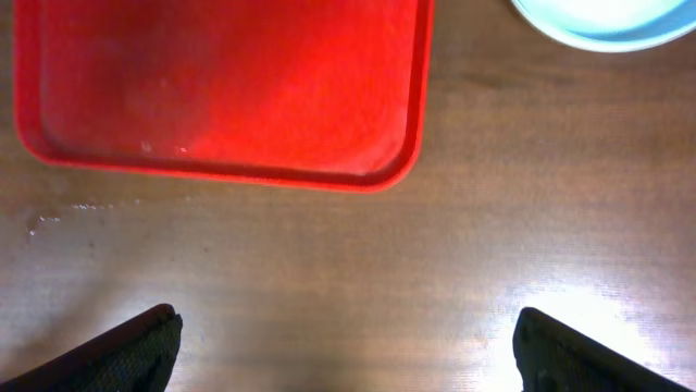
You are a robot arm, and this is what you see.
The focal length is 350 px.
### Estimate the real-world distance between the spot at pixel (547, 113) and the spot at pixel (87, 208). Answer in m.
About 0.462m.

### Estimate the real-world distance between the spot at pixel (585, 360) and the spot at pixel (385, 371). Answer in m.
About 0.295m.

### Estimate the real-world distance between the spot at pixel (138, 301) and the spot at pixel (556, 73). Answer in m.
About 0.455m.

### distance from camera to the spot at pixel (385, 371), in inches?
The camera is 13.0in from the spot at pixel (385, 371).

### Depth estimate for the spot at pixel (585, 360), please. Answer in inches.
The spot at pixel (585, 360) sits about 2.7in away.

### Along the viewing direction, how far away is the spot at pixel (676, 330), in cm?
The depth is 28.6cm.

